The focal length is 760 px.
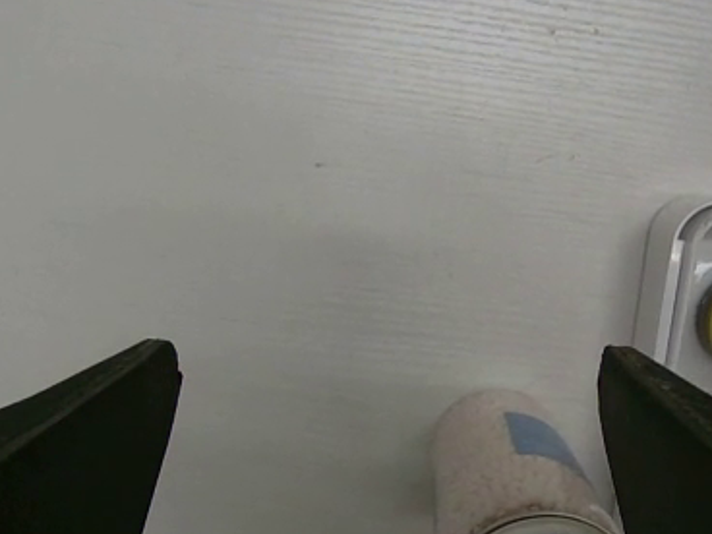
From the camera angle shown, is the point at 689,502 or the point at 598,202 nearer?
the point at 689,502

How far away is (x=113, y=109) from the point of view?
0.343 metres

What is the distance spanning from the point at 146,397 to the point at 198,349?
215 mm

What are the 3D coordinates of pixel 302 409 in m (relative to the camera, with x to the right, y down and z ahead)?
(-0.024, 0.065, 0.348)

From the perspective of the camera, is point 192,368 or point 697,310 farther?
point 192,368

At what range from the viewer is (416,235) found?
1.105 feet

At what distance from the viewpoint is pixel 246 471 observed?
1.159 ft

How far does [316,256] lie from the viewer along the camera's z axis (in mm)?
341

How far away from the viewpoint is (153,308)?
0.350m

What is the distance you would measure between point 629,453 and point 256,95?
253mm

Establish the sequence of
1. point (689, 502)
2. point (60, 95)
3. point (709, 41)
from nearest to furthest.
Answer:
1. point (689, 502)
2. point (709, 41)
3. point (60, 95)

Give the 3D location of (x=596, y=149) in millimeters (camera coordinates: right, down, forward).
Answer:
(106, -51, 327)

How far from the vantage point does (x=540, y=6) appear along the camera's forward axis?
32.3cm

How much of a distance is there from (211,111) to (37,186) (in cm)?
8.6

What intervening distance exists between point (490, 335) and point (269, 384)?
0.102m

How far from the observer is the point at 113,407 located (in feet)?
0.407

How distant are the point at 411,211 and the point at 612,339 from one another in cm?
10.7

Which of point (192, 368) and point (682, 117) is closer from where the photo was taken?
point (682, 117)

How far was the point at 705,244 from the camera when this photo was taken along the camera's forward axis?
0.316 m

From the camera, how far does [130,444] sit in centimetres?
13.0

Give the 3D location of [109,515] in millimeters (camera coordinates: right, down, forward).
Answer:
(-39, 39, 122)

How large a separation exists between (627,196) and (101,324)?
0.797 ft

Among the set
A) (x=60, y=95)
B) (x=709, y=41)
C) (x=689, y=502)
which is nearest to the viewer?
(x=689, y=502)
